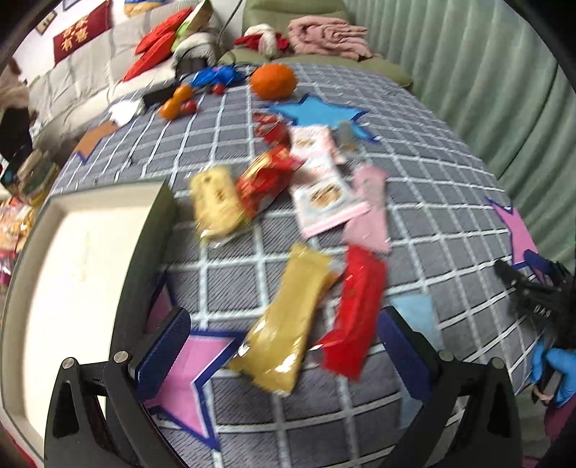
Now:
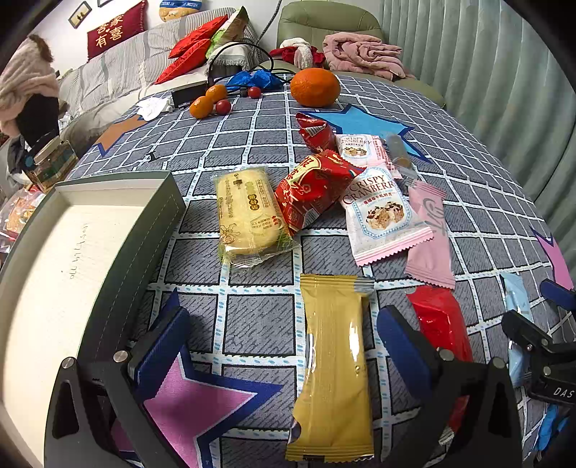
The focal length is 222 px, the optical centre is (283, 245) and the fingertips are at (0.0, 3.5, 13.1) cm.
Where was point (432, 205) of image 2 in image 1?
[372, 184]
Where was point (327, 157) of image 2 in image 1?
[275, 155]
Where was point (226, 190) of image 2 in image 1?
[198, 188]
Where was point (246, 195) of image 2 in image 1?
[214, 190]
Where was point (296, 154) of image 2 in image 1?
[255, 148]
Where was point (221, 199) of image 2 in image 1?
[195, 195]
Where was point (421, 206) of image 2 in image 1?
[362, 185]
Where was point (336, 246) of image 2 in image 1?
[288, 223]
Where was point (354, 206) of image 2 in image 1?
[300, 190]
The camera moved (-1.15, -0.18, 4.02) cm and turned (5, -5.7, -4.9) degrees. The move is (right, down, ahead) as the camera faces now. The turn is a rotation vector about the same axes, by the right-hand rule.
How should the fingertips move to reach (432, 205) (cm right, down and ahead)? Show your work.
In image 1: (372, 184)
Lens distortion: too large to triangulate
Depth by eye ~ 14.2 cm
Right of the camera ~ 11.6 cm
Down from the camera ~ -3.1 cm
Offset = (right, down, depth) - fingertips = (11.6, -3.1, 14.2) - (0.0, 3.5, 13.1) = (11.6, -6.6, 1.1) cm
Would the fingertips close on that exact spot? no
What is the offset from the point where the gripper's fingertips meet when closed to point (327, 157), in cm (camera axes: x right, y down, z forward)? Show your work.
In image 1: (275, 155)
Lens distortion: too large to triangulate
Depth by eye ~ 14.1 cm
Right of the camera ~ 3.0 cm
Down from the camera ~ -6.0 cm
Offset = (right, down, depth) - fingertips = (3.0, -6.0, 14.1) - (0.0, 3.5, 13.1) = (3.0, -9.5, 1.0) cm
Would the fingertips close on that exact spot? no
